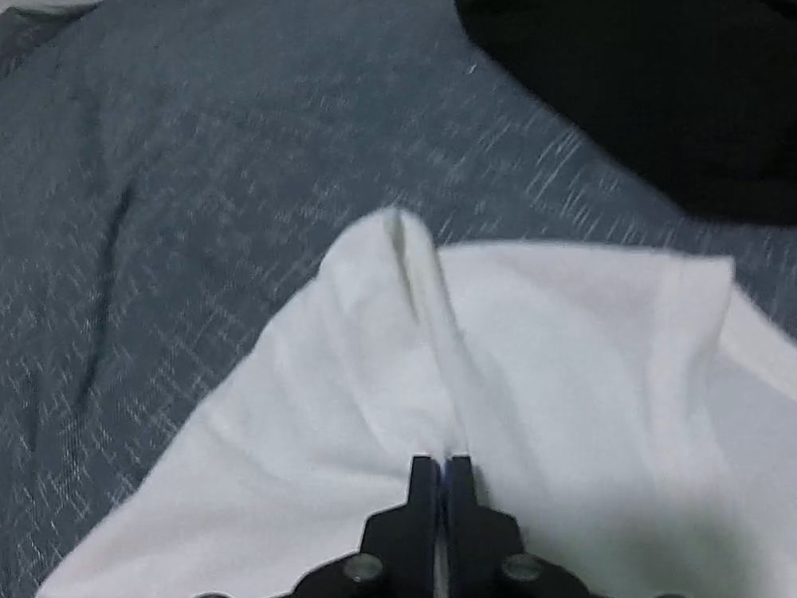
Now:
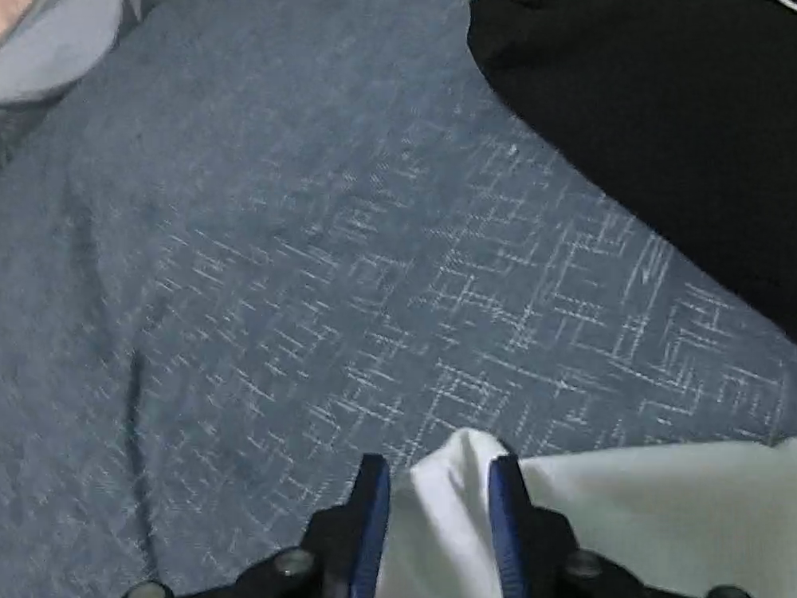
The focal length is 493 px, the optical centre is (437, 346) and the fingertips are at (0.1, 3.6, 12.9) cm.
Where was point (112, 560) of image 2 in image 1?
[62, 341]
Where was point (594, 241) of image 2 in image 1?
[522, 126]
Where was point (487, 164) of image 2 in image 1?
[450, 76]
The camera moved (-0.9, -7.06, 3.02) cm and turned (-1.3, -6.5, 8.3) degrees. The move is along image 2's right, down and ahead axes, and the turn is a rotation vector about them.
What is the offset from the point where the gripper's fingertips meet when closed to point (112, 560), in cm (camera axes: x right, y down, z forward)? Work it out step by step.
Match in image 1: (62, 341)
Lens distortion: too large to triangulate
Depth ≈ 15.5 cm
Right of the camera ≈ -13.3 cm
Down from the camera ≈ 8.8 cm
From the fingertips = (right, down, depth) − fingertips = (-13.3, 8.8, 15.5) − (0.1, 3.6, 12.9) = (-13.4, 5.2, 2.6) cm
Is that point where the fingertips would close? no
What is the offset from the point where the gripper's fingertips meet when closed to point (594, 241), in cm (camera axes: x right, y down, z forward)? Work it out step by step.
Match in image 1: (522, 126)
Lens distortion: too large to triangulate
Depth ≈ 16.2 cm
Right of the camera ≈ 5.4 cm
Down from the camera ≈ -3.6 cm
From the fingertips = (right, down, depth) − fingertips = (5.4, -3.6, 16.2) − (0.1, 3.6, 12.9) = (5.3, -7.2, 3.3) cm
Is that point where the fingertips would close? no
